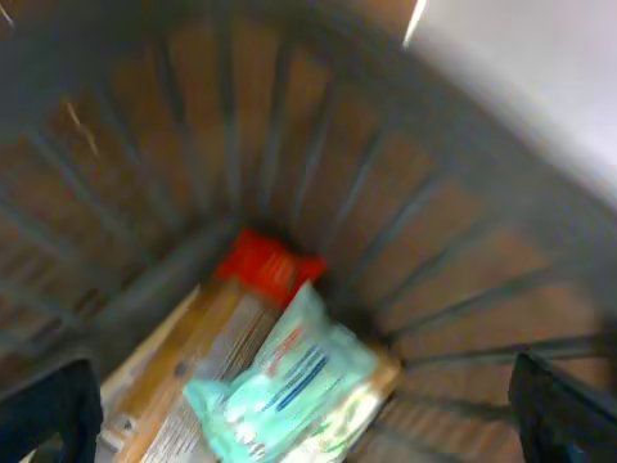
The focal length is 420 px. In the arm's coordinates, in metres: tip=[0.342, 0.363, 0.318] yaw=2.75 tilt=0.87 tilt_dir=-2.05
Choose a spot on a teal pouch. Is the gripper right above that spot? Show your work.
Teal pouch: pixel (268, 401)
Spot straight below the gripper: (272, 403)
Gap right in the image ~ -0.004 m
Gap up in the image ~ 0.002 m
Image right, in the arm's axes = (cos(yaw), sin(yaw)) = (cos(2.75), sin(2.75)) = (-0.924, 0.382)
Image up, in the arm's axes = (-sin(yaw), cos(yaw)) = (-0.382, -0.924)
Move = gap right * image right + gap up * image up = -0.004 * (-0.924, 0.382) + 0.002 * (-0.382, -0.924) = (0.003, -0.003) m
Target = tip + move = (0.342, 0.363) + (0.003, -0.003) = (0.345, 0.360) m
Length of the move = sqrt(0.003**2 + (-0.003)**2) = 0.004 m
Lined up (within 0.02 m)? 0.004 < 0.02, so yes
